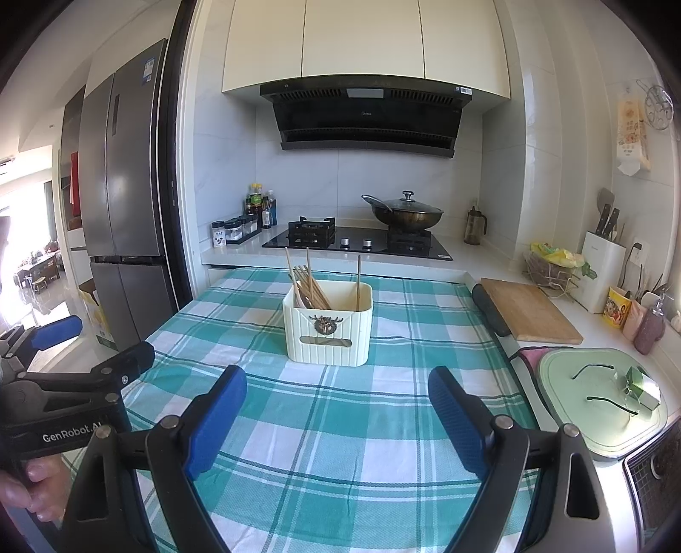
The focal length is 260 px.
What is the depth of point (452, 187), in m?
1.23
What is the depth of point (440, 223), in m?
1.32
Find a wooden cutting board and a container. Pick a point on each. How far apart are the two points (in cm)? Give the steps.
Wooden cutting board: pixel (530, 315), depth ≈ 51.1 cm
Container: pixel (322, 337), depth ≈ 47.2 cm
Gap in the image plane ≈ 50.3 cm
Depth gap = 51.1 - 47.2 = 3.9 cm
Straight-line distance = √(gap in the image plane² + depth gap²) = √(50.3² + 3.9²) = 50.5 cm
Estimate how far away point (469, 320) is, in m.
0.65
